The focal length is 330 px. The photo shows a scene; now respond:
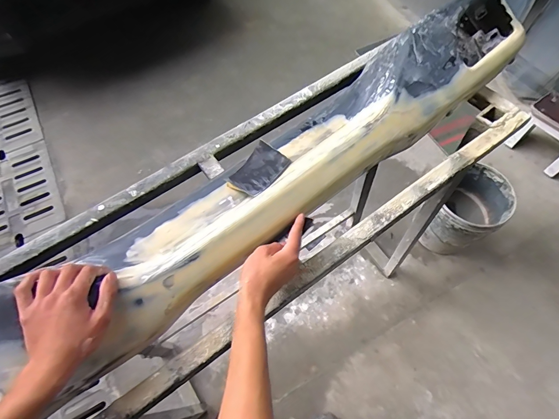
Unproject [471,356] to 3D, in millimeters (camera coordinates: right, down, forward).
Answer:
(757, 578, 1299)

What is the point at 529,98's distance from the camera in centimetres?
179.7

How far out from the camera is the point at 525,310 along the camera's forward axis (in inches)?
54.51

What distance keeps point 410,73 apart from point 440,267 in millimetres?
1148

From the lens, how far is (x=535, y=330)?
134.1 centimetres

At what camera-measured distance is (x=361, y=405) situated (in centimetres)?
128.1

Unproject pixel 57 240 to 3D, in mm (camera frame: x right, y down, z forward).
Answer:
(-405, 57, 603)

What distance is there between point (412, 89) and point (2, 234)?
2.119 meters

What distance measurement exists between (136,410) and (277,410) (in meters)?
0.954

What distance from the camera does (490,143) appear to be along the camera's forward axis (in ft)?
2.123

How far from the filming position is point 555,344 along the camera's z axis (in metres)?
1.310

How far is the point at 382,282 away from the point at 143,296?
1233 mm

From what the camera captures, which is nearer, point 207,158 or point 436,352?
point 207,158

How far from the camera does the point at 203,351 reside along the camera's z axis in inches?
19.64

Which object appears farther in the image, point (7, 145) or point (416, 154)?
point (7, 145)

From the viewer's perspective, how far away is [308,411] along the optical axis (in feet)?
4.172

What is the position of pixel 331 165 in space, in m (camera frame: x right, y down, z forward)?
(0.086, -0.073, 0.546)

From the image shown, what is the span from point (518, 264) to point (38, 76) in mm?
2906

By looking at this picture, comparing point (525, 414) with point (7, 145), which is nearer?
point (525, 414)

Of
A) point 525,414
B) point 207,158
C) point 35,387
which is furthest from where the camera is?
point 525,414

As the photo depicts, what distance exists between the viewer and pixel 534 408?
4.062 feet

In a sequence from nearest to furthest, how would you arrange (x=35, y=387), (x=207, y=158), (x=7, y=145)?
(x=35, y=387) < (x=207, y=158) < (x=7, y=145)

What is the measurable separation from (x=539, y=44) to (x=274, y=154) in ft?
6.082
